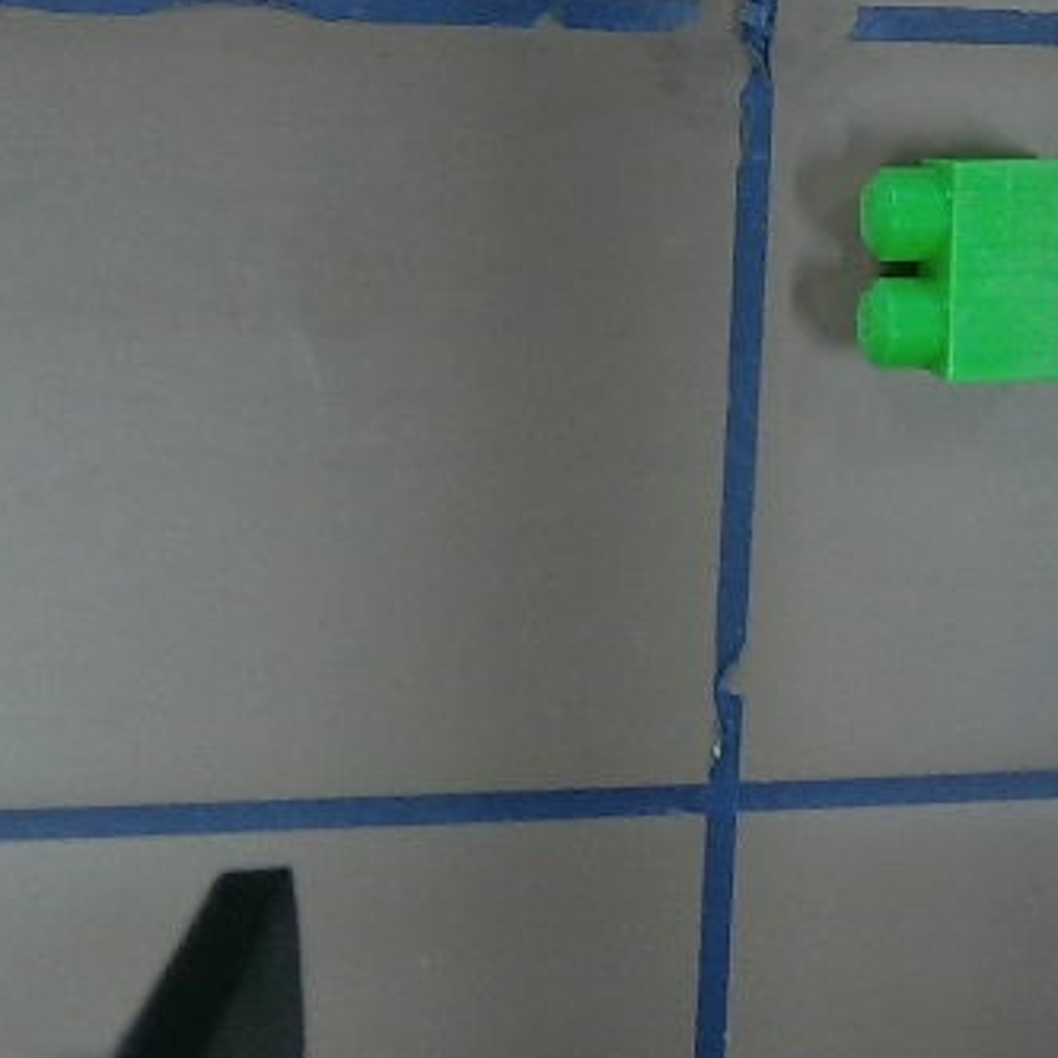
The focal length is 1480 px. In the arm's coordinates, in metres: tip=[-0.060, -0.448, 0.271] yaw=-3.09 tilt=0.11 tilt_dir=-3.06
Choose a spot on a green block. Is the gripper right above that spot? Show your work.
Green block: pixel (983, 313)
Going straight down, the gripper lands at: (566, 459)
Error right in the picture ≈ 0.114 m
Error up in the picture ≈ 0.042 m
Picture right, in the arm's axes = (cos(yaw), sin(yaw)) = (cos(-3.09), sin(-3.09)) = (-0.999, -0.052)
Picture up, in the arm's axes = (-sin(yaw), cos(yaw)) = (0.052, -0.999)
Move = error right × picture right + error up × picture up = 0.114 × (-0.999, -0.052) + 0.042 × (0.052, -0.999) = (-0.112, -0.048) m
Target = tip + move = (-0.060, -0.448) + (-0.112, -0.048) = (-0.172, -0.496) m
Distance to move = √((-0.112)² + (-0.048)²) = 0.122 m
Lined up (within 0.02 m)? 0.122 ≥ 0.02, so no
